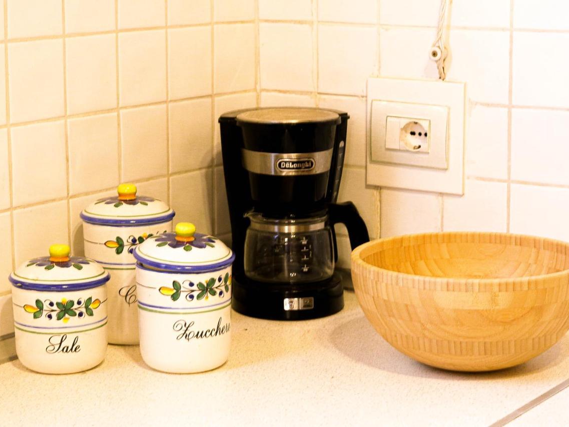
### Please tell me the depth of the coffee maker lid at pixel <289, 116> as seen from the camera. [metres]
1.929m, roughly.

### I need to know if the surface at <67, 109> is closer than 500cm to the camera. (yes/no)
Yes

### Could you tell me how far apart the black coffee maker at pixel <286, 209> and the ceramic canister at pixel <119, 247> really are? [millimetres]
I'd say 253mm.

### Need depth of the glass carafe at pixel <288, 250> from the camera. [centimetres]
Looks like 197.7cm.

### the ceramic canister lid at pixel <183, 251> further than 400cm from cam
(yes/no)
No

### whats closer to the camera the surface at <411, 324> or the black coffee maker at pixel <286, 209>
The surface at <411, 324>, it seems.

